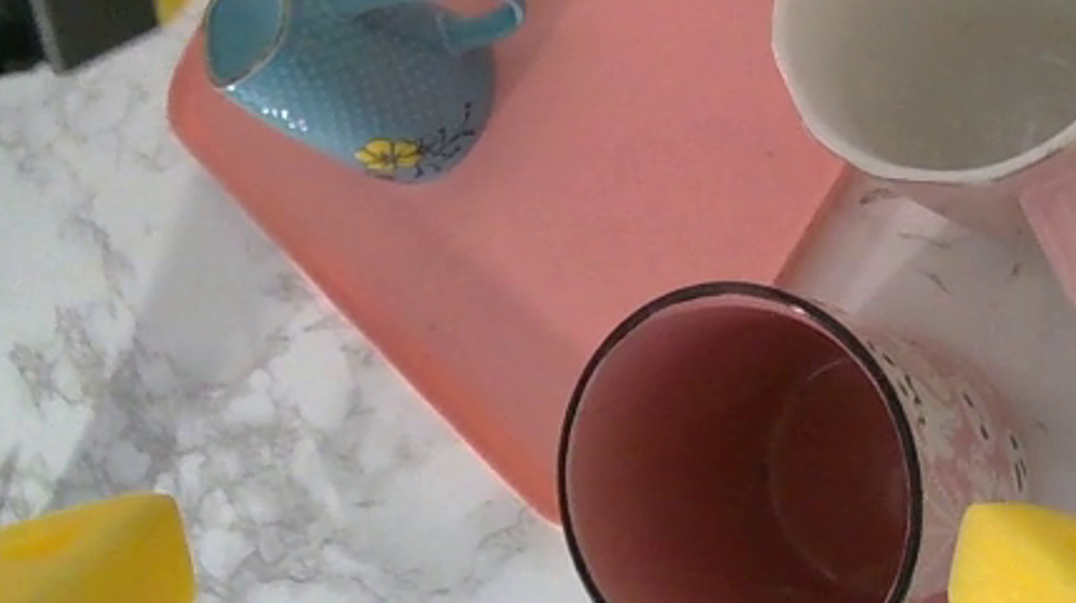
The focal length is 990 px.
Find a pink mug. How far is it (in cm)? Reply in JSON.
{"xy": [775, 466], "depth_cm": 31.9}
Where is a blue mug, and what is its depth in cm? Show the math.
Location: (350, 64)
Edges: (208, 64), (494, 76)
Apparent size = sqrt((494 - 208)^2 + (76 - 64)^2) = 286 px
Actual size ≈ 11.9 cm
Depth = focal length * actual size / apparent size = 990 * 11.9 / 286 = 41.2 cm
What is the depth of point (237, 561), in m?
0.463
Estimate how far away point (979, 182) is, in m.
0.204
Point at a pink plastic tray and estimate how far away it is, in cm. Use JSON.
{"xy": [647, 159], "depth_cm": 38.2}
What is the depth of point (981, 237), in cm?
30.7
